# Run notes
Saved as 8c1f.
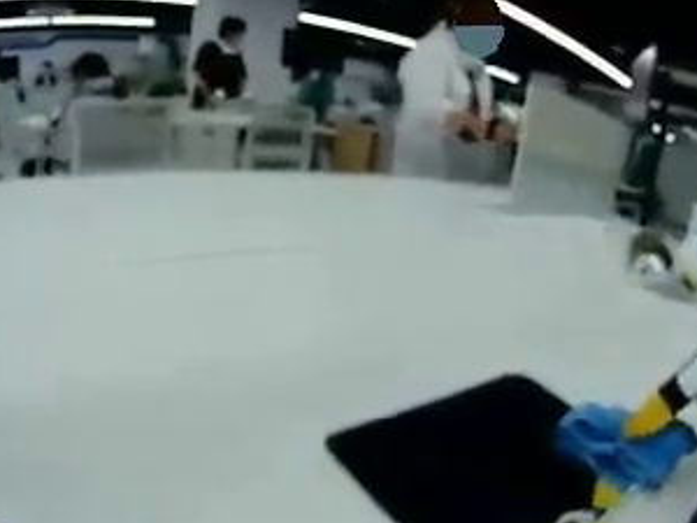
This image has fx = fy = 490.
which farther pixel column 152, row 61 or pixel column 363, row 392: pixel column 152, row 61
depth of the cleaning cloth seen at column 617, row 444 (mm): 328
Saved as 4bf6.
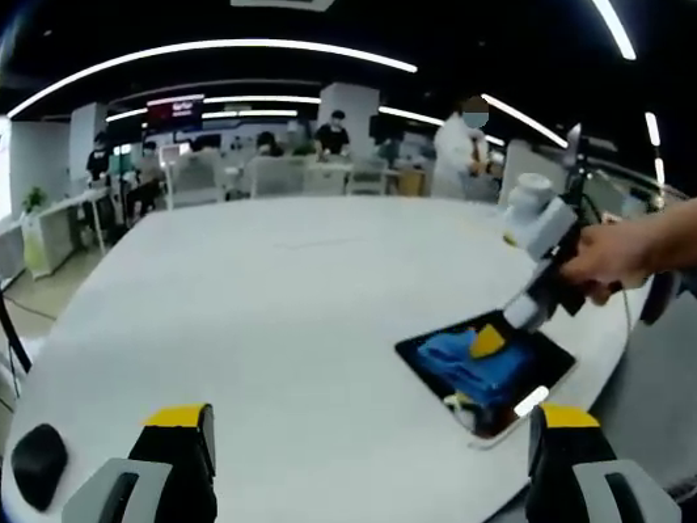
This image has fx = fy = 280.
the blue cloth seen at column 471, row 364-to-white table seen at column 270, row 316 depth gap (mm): 105
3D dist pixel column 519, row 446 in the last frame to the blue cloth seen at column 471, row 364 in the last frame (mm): 110
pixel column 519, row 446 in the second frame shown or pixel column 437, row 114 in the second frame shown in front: pixel column 519, row 446 in the second frame shown
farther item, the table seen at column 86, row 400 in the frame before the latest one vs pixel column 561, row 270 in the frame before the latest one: pixel column 561, row 270 in the frame before the latest one
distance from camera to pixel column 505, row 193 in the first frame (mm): 1635
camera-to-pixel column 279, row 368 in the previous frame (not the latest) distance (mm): 408
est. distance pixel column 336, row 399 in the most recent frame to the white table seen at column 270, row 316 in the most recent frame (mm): 171
